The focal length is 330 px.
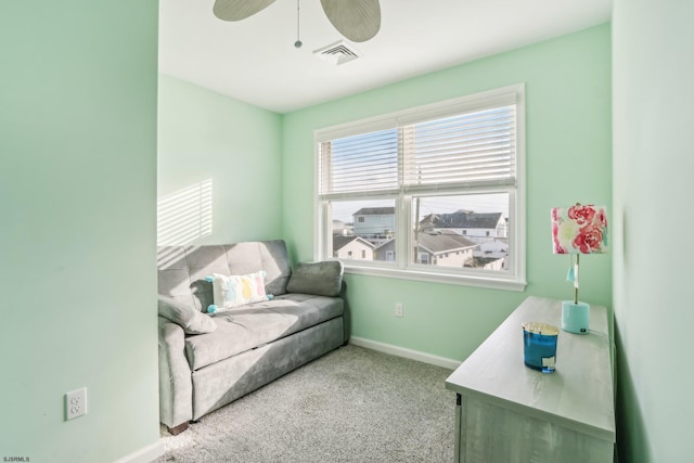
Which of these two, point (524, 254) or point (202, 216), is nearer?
point (524, 254)

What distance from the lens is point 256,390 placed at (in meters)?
2.37

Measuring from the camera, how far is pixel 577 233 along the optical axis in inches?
58.8

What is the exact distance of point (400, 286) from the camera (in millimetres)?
3037

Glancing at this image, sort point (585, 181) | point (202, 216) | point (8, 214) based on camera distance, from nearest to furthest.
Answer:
point (8, 214) → point (585, 181) → point (202, 216)

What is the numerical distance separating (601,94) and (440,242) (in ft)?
4.89

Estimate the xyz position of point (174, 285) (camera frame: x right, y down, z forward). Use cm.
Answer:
(-134, 42, 254)

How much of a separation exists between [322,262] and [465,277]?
1.39 metres

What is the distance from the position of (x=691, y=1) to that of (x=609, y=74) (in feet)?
6.93

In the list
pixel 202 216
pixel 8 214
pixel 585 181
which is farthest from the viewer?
pixel 202 216

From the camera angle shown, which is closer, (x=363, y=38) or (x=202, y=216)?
(x=363, y=38)

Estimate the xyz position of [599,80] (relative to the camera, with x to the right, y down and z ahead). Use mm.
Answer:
(1657, -990, 2150)

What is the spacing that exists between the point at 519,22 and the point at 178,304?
2.83 metres

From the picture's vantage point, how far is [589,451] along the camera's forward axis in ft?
2.73

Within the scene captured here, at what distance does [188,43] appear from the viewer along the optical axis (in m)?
2.36

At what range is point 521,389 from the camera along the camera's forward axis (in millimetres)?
989

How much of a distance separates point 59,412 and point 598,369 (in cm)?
217

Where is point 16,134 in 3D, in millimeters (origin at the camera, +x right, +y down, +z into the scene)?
(-1346, -393, 1334)

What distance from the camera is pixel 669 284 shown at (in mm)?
618

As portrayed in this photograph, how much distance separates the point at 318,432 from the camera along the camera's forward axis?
1914mm

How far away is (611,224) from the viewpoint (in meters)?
2.19

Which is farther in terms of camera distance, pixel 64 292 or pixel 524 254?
pixel 524 254

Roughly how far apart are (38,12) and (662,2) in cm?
212
